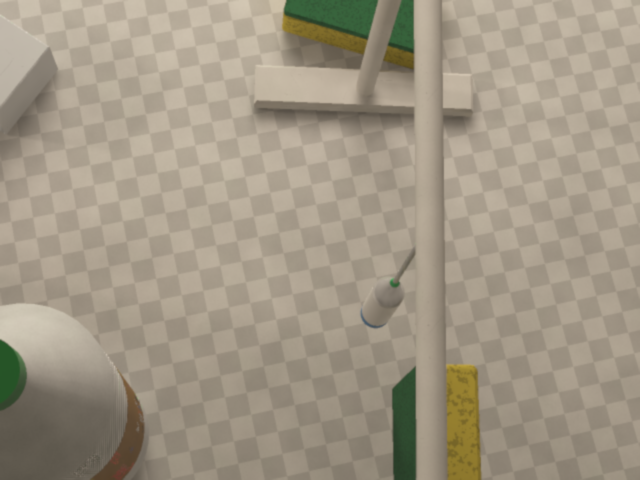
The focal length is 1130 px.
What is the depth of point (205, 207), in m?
0.807
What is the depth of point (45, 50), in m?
0.785
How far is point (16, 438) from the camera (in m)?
0.496
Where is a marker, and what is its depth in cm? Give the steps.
Position in the image: (382, 302)
Edges: (369, 294), (394, 310)
Span in pixels = √((394 - 369)² + (310 - 294)²) = 30 px
Physical span ≈ 1.7 cm
Distance from the camera = focal length · physical span / span in pixels = 1130 · 1.7 / 30 = 64.0 cm
